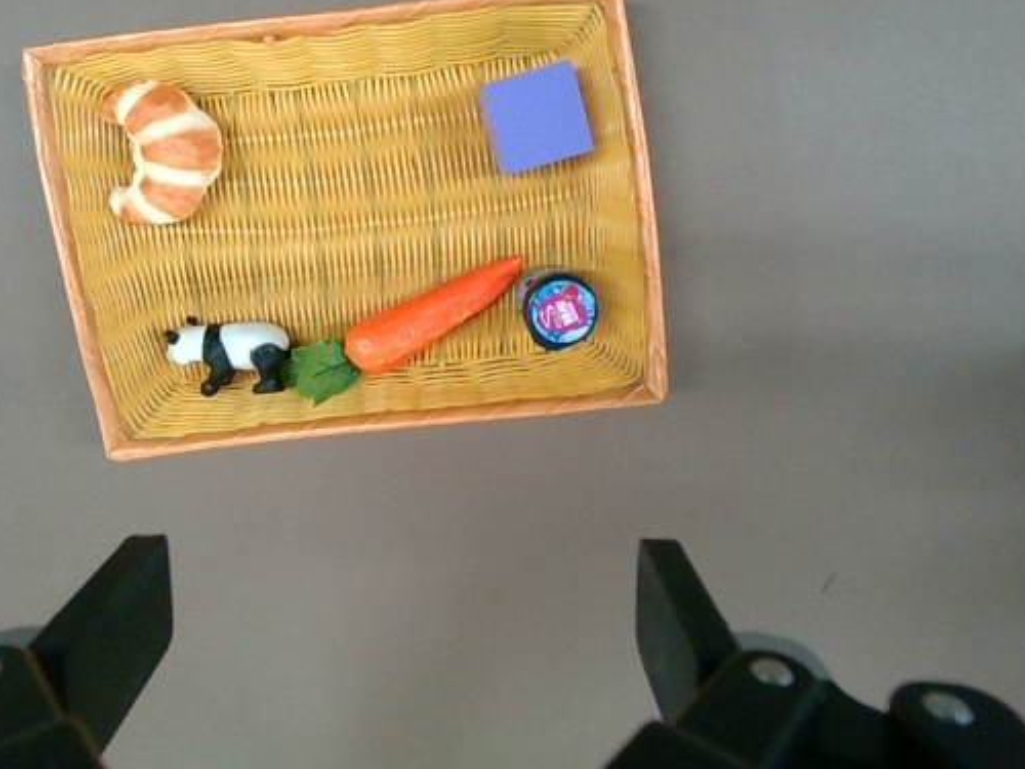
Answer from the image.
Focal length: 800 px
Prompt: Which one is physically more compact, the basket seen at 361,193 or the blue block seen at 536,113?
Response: The blue block

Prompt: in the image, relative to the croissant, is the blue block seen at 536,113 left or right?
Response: Right

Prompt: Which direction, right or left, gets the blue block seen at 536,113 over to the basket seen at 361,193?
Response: Left

